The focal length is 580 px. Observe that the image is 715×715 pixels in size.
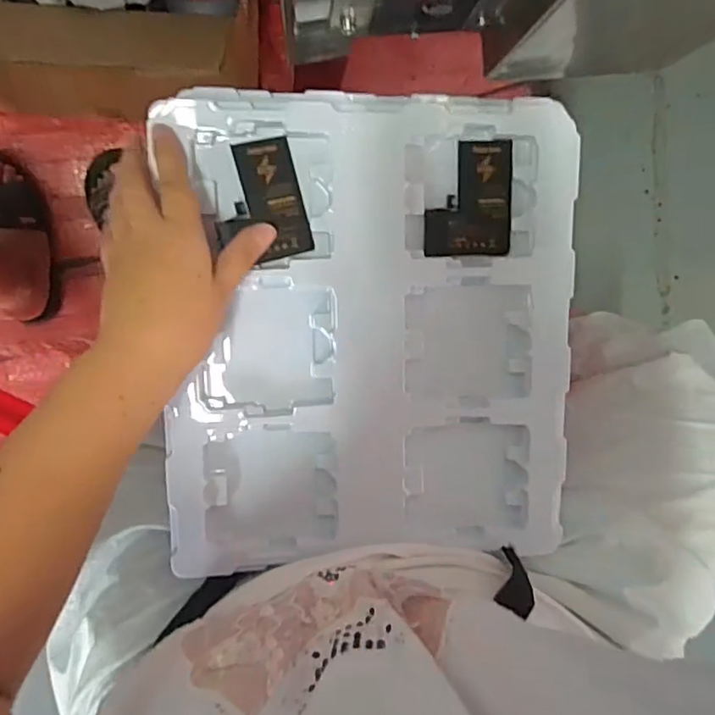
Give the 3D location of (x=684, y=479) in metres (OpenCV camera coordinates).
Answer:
(0.277, 0.103, 0.493)

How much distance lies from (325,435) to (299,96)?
0.229 metres

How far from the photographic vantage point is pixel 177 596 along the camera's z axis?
0.436m

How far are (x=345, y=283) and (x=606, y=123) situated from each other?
84.9 centimetres

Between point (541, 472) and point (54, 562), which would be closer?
point (54, 562)

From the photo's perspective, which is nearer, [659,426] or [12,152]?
[659,426]

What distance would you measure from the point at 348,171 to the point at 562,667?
0.997 ft

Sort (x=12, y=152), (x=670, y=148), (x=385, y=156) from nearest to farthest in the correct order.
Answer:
(x=385, y=156)
(x=12, y=152)
(x=670, y=148)

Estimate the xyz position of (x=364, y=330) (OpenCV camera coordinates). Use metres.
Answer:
(0.005, -0.018, 0.403)

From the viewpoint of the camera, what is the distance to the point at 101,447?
0.297 metres

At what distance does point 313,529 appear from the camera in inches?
16.44

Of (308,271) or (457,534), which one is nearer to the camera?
(308,271)

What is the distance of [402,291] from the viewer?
1.324 feet

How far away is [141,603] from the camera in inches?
17.00

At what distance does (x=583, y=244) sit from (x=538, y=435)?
769 millimetres

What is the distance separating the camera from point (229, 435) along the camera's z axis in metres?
0.401

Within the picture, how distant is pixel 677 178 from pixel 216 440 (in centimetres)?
96.6

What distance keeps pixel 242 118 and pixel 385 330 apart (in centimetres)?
16.8

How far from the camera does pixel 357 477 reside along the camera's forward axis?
0.413m

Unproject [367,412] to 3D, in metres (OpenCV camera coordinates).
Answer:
(0.007, 0.038, 0.409)

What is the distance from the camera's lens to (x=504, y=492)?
43.4cm

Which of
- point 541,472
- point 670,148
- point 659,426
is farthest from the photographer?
point 670,148

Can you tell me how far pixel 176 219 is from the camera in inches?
13.37
